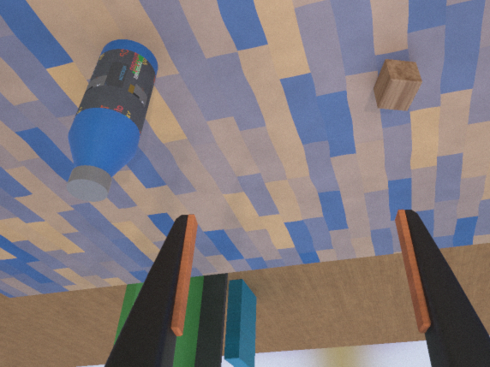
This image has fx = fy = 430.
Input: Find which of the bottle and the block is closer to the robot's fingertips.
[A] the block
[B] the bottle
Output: B
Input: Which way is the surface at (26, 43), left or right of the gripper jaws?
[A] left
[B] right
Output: A
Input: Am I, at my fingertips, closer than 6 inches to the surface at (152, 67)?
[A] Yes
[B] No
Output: B
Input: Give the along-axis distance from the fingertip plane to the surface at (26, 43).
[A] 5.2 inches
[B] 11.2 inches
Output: B
